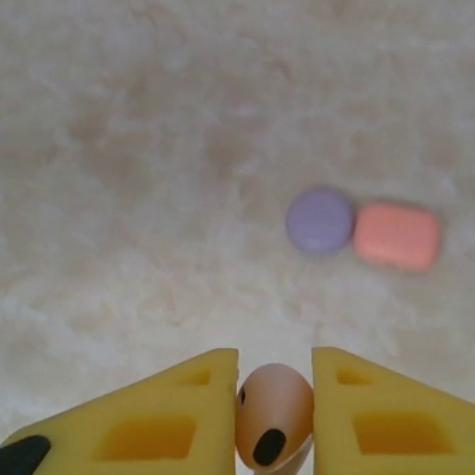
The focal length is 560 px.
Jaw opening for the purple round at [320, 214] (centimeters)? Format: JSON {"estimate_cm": 4.8}
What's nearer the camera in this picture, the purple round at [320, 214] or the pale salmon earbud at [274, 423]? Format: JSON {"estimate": "pale salmon earbud"}
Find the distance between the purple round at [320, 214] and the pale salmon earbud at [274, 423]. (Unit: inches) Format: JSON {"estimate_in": 12.7}
